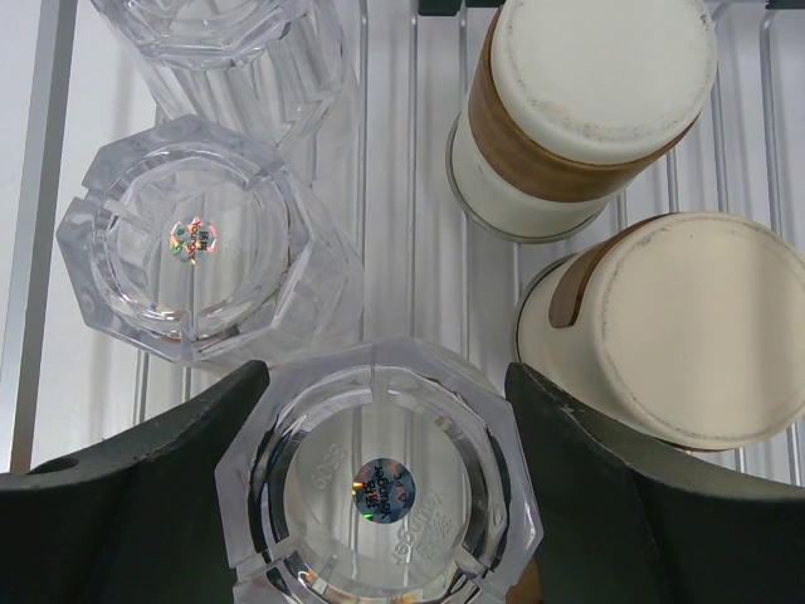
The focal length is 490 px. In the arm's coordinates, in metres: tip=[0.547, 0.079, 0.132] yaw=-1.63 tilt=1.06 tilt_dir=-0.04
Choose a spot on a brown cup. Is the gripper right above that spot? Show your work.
Brown cup: at (584, 113)
Going straight down, the gripper lands at: (396, 383)
Error right in the picture ≈ 0.054 m
Error up in the picture ≈ 0.070 m
Picture right, in the arm's axes = (cos(yaw), sin(yaw)) = (cos(-1.63), sin(-1.63)) = (-0.059, -0.998)
Picture up, in the arm's axes = (-sin(yaw), cos(yaw)) = (0.998, -0.059)
Move = error right × picture right + error up × picture up = 0.054 × (-0.059, -0.998) + 0.070 × (0.998, -0.059) = (0.067, -0.058) m
New position = tip + move = (0.547, 0.079) + (0.067, -0.058) = (0.614, 0.021) m
Distance to move = √(0.067² + (-0.058)²) = 0.089 m
Lined up (within 0.02 m)? 0.089 ≥ 0.02, so no
